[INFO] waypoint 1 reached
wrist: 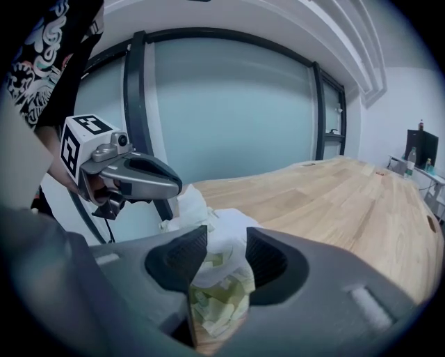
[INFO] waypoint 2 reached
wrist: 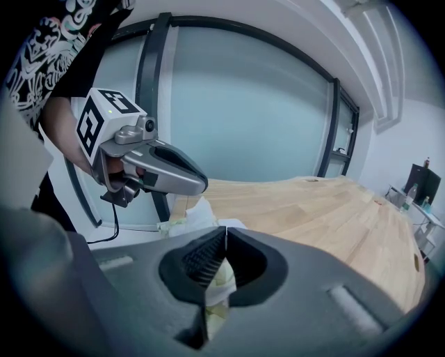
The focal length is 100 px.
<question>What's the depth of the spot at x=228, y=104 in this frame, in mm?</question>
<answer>633mm.</answer>
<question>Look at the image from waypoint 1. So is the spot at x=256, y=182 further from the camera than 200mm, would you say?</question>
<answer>Yes.</answer>
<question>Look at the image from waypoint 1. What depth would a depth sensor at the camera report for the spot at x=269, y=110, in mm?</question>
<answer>763mm.</answer>
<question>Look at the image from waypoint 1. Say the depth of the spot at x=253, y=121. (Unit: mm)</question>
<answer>765mm.</answer>
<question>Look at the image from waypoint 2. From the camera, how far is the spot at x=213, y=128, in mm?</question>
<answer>682mm.</answer>
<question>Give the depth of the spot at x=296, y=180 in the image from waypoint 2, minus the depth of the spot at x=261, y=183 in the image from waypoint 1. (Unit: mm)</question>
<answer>113mm.</answer>
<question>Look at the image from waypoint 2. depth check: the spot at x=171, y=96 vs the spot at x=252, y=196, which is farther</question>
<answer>The spot at x=171, y=96.</answer>
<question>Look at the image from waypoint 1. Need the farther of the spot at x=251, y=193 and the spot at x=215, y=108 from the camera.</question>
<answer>The spot at x=215, y=108.</answer>
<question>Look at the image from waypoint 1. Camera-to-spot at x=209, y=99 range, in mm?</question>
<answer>633mm.</answer>
